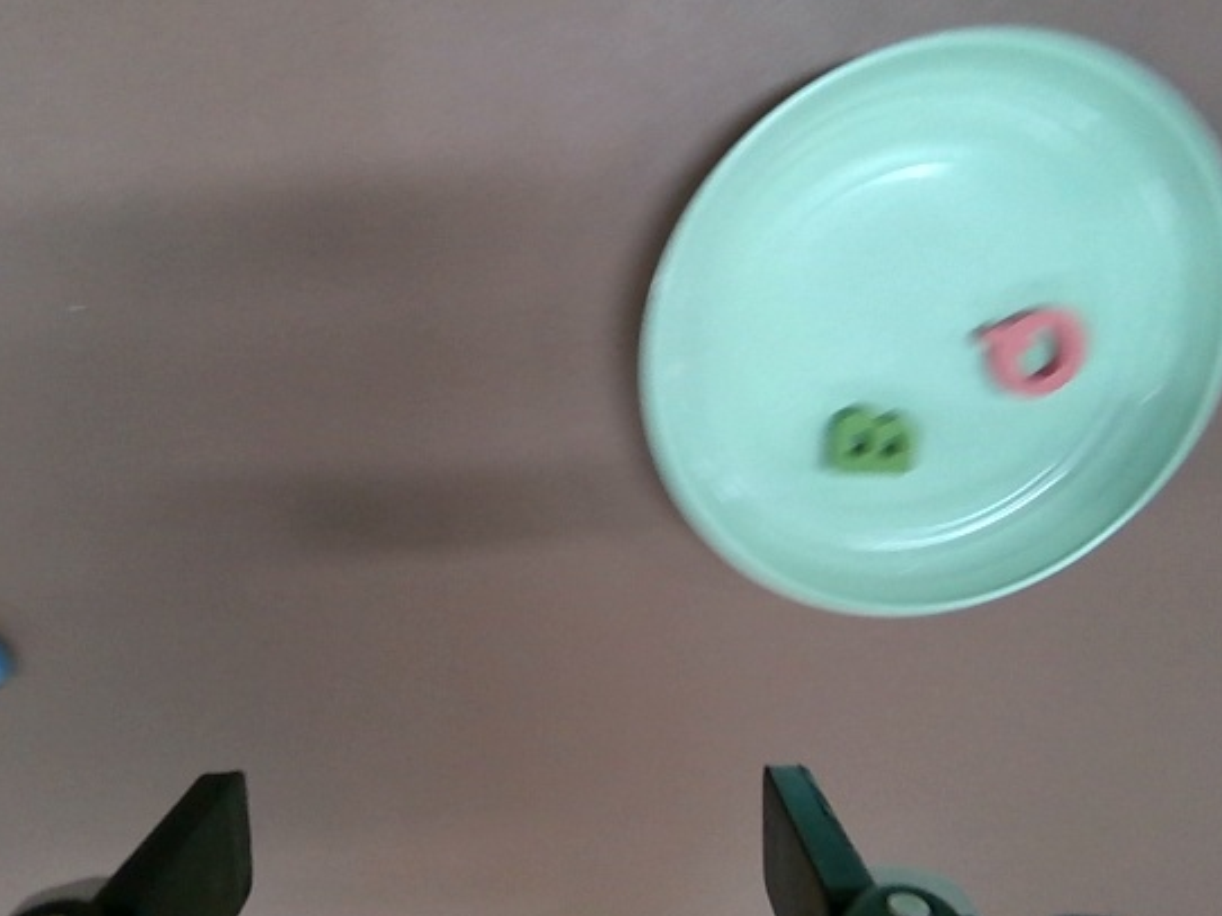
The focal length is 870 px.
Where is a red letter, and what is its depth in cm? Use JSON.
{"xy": [1027, 352], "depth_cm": 30.9}
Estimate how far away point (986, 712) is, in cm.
37.2
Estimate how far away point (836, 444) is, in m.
0.320
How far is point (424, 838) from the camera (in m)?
0.394
